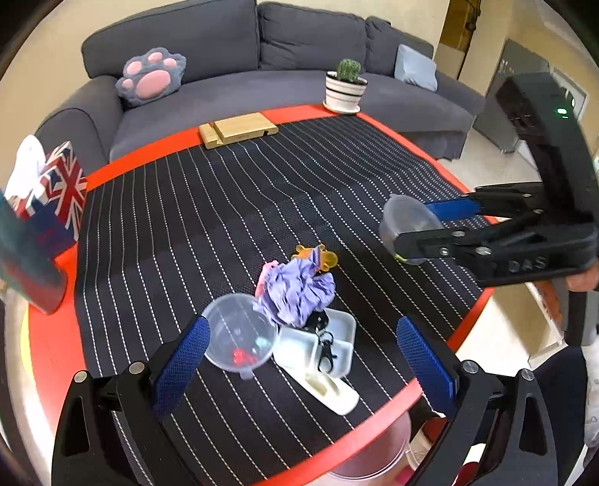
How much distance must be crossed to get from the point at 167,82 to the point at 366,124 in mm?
726

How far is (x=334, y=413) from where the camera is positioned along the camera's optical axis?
0.143 m

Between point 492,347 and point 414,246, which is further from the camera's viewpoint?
point 492,347

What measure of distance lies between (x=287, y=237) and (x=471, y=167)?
1.956m

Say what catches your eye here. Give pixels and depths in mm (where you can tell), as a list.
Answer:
- black keyring clip (325, 350)
- orange toy (329, 258): 219 mm
- flag-patterned tissue box (60, 186)
- white divided tray (338, 331): 171 mm
- wooden stand (238, 130): 353 mm
- potted cactus (346, 88): 414 mm

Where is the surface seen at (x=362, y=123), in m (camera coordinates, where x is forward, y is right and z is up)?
(0.454, 0.137, 0.264)

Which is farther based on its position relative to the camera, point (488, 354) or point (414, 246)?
point (488, 354)

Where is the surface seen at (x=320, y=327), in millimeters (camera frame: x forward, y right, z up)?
(164, 15, -62)

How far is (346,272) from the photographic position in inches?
8.79

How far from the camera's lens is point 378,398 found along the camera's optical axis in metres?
0.151

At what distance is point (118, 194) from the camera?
263mm

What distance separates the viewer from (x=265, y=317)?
16.4 centimetres

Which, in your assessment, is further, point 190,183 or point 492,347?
point 492,347

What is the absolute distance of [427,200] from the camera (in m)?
0.312

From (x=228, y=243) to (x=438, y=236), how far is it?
18.5 cm

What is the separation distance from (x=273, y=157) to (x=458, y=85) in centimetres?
175.1

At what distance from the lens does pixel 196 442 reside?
116mm

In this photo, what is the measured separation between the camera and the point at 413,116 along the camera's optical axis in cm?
88.1
